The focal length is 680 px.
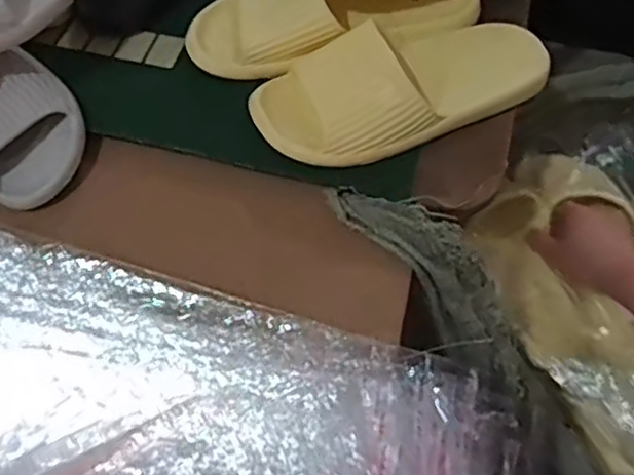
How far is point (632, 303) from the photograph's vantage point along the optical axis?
0.573m

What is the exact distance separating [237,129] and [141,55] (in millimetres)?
133

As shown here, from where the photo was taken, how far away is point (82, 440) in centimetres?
45.1

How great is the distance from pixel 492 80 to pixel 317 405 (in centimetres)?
30.4

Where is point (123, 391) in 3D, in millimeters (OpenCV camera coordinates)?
(-127, 96, 460)

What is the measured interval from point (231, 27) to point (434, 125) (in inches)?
7.96

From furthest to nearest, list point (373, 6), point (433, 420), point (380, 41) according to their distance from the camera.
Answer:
point (373, 6), point (380, 41), point (433, 420)

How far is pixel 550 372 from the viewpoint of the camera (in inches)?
24.93

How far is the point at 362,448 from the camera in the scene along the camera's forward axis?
446 millimetres

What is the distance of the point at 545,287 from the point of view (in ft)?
2.252

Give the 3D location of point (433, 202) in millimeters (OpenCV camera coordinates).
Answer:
(90, -31, 540)

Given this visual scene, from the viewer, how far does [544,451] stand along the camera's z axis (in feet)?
2.009

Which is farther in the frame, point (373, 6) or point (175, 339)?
point (373, 6)

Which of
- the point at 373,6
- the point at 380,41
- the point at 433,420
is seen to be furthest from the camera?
the point at 373,6

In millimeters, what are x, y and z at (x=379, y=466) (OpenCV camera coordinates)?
(36, 133, 442)

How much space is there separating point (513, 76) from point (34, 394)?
1.439 ft

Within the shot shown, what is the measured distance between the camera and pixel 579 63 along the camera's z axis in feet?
3.077

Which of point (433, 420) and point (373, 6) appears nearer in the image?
point (433, 420)

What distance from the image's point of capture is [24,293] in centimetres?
48.6

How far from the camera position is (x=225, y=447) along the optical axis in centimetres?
44.6

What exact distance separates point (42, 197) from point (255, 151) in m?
0.174

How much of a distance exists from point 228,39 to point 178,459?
0.339 metres

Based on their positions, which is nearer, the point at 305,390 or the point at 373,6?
the point at 305,390
